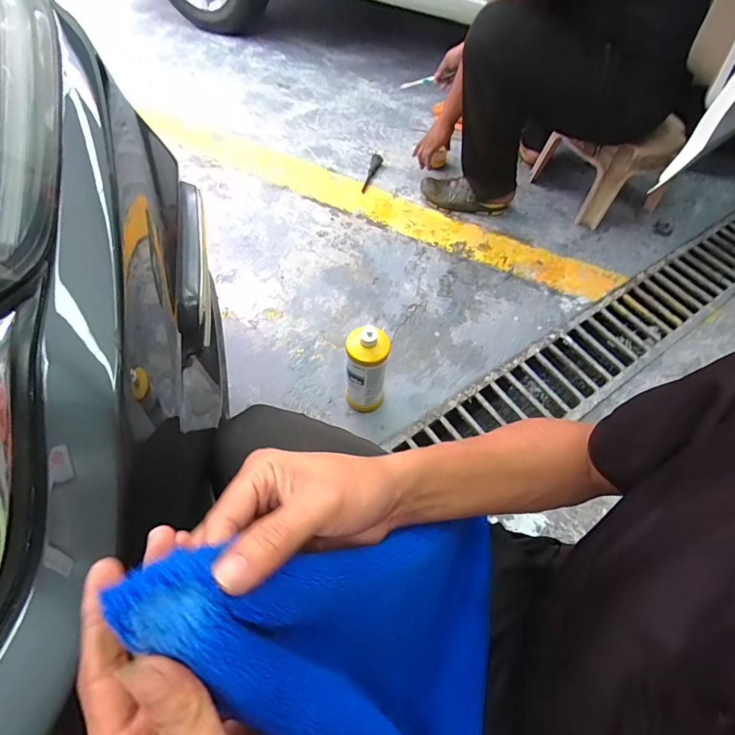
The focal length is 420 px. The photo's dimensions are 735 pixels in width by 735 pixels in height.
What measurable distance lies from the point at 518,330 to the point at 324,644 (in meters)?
0.955

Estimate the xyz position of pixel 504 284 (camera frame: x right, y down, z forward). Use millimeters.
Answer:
(377, -228, 1150)

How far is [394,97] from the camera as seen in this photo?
1653 millimetres

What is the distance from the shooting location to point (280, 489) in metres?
0.255

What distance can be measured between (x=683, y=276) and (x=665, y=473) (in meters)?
1.186

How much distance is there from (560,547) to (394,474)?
0.336 metres

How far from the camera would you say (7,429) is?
0.882ft

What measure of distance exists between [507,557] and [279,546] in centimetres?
32.4

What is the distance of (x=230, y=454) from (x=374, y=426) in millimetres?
453

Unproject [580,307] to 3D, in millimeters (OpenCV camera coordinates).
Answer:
(569, -160, 1114)

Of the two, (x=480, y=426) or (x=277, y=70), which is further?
(x=277, y=70)

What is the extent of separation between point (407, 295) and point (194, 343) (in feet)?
2.198

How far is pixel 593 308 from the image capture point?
1.105 meters

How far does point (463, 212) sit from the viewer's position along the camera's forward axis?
130.8 cm

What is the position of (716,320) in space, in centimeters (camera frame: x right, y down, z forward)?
(92.4, -12.4, 110.4)

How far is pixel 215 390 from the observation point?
0.563 metres

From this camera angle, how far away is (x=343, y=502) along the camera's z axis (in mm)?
245

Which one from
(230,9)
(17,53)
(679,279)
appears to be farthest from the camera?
(230,9)

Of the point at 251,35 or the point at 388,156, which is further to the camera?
the point at 251,35

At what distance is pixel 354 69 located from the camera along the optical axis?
174.9cm

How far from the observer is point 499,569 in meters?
0.441

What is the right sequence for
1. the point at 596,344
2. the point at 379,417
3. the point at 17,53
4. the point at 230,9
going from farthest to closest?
1. the point at 230,9
2. the point at 596,344
3. the point at 379,417
4. the point at 17,53

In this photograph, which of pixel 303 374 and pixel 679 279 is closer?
pixel 303 374
